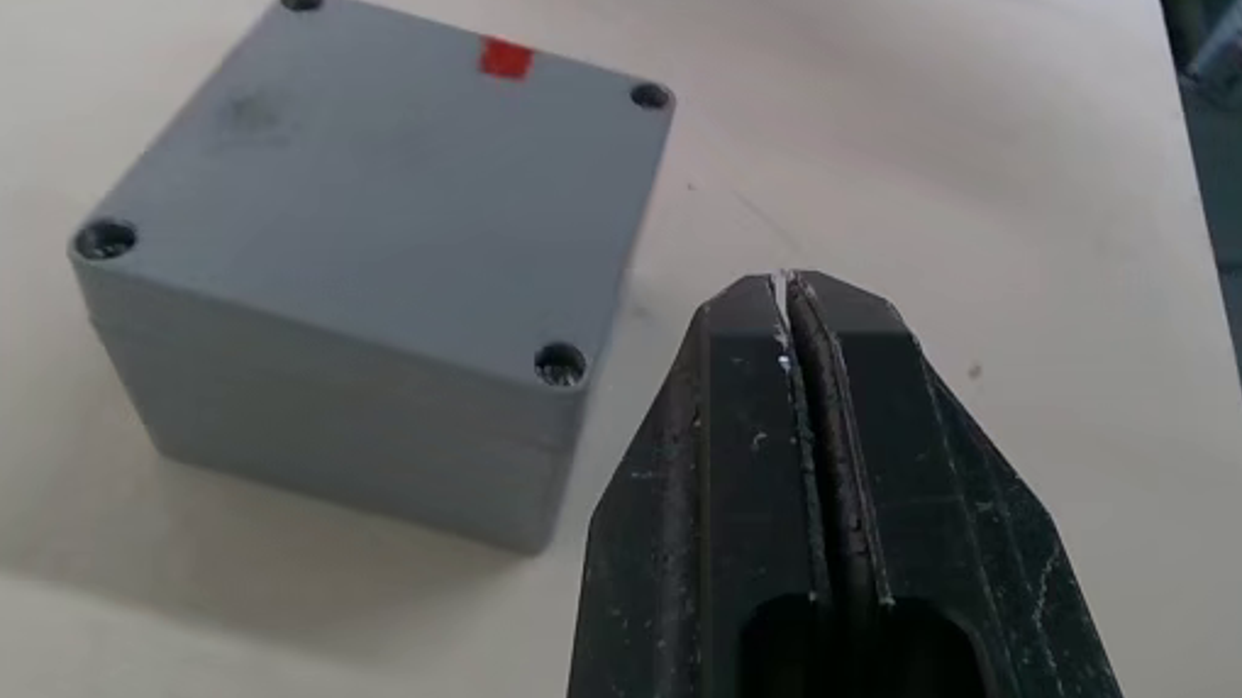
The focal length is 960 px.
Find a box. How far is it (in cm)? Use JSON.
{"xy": [352, 277], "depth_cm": 13.9}
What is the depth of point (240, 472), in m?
0.167
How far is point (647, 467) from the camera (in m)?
0.071
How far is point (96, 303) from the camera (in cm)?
13.7
